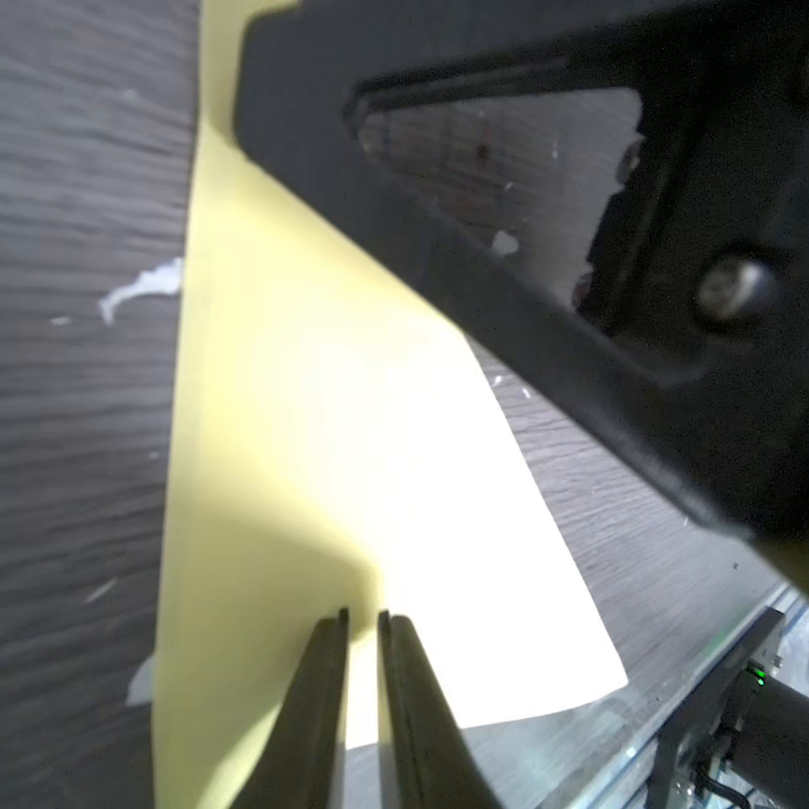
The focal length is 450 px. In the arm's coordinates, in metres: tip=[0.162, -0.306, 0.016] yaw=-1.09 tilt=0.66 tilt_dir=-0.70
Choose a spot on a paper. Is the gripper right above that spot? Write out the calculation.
Paper: pixel (327, 454)
Spot straight below the gripper: (347, 645)
Gap right in the image ~ -0.004 m
Gap up in the image ~ 0.040 m
Image right, in the arm's axes = (cos(yaw), sin(yaw)) = (cos(-1.09), sin(-1.09)) = (0.462, -0.887)
Image up, in the arm's axes = (-sin(yaw), cos(yaw)) = (0.887, 0.462)
Move = gap right * image right + gap up * image up = -0.004 * (0.462, -0.887) + 0.040 * (0.887, 0.462) = (0.034, 0.022) m
New position = tip + move = (0.162, -0.306) + (0.034, 0.022) = (0.196, -0.284) m
Length of the move = sqrt(0.034**2 + 0.022**2) = 0.040 m
Lined up (within 0.02 m)? 0.040 >= 0.02, so no
